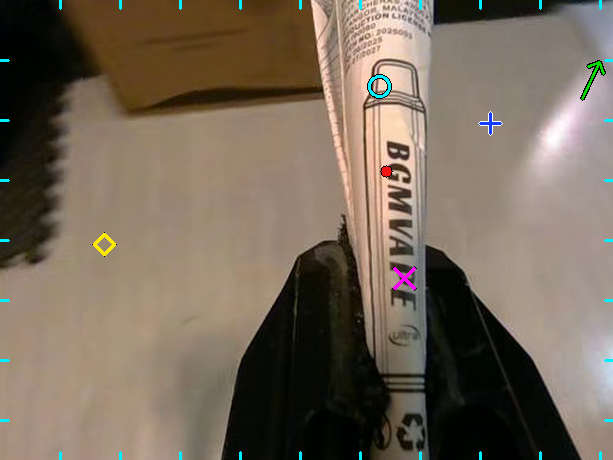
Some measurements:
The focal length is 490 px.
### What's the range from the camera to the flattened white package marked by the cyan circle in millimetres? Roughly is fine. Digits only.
68

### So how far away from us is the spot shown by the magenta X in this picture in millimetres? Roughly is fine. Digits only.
63

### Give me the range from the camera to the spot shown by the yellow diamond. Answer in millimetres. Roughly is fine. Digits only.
796

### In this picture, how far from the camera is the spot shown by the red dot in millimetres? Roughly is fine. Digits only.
65

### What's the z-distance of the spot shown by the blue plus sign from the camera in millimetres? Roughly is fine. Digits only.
873

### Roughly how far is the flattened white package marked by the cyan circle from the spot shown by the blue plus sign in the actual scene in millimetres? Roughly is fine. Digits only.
886

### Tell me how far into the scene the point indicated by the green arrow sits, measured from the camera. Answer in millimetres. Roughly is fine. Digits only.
934

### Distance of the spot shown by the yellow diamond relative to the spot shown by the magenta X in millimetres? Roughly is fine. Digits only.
810

